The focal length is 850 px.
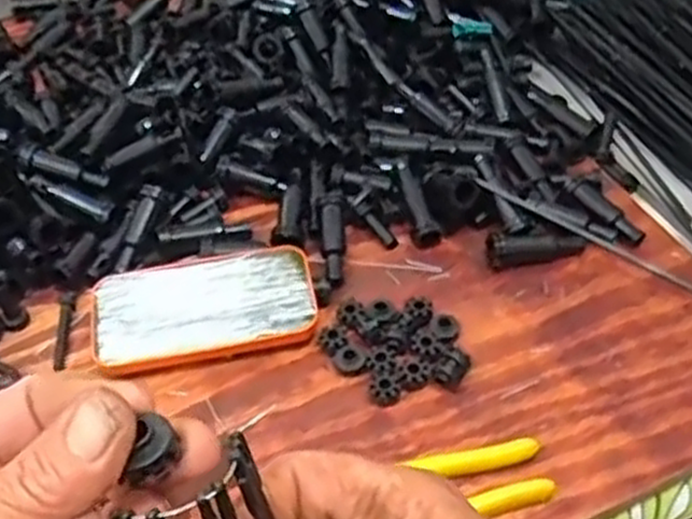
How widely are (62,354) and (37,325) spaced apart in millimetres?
37

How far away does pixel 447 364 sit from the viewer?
51.5 centimetres

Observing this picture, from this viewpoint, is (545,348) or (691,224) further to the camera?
(691,224)

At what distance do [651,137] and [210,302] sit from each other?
382 mm

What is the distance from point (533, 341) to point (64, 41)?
20.60 inches

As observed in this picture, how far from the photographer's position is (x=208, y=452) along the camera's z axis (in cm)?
23.2

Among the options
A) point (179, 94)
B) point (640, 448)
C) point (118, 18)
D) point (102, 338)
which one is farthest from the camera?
point (118, 18)

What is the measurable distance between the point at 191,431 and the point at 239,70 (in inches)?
20.08

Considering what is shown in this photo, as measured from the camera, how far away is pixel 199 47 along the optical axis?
2.465 feet

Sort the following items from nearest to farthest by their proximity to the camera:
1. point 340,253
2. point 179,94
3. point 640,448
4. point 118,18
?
point 640,448, point 340,253, point 179,94, point 118,18

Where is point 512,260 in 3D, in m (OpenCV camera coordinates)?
(0.116, 0.000, 0.589)

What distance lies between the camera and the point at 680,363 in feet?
1.75

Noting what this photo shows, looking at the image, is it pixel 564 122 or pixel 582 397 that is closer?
pixel 582 397

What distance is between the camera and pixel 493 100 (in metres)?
0.69

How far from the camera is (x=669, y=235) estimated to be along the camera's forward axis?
0.62 m

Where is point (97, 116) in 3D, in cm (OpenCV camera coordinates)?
(-19.3, -11.1, 65.4)

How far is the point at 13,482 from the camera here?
0.21 metres

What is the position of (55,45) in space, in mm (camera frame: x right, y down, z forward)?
(-271, -199, 787)

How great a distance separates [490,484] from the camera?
18.84 inches

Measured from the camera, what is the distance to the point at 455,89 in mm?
708

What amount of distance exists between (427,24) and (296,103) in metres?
0.15

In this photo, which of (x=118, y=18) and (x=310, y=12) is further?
(x=118, y=18)

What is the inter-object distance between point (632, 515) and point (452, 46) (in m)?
0.41
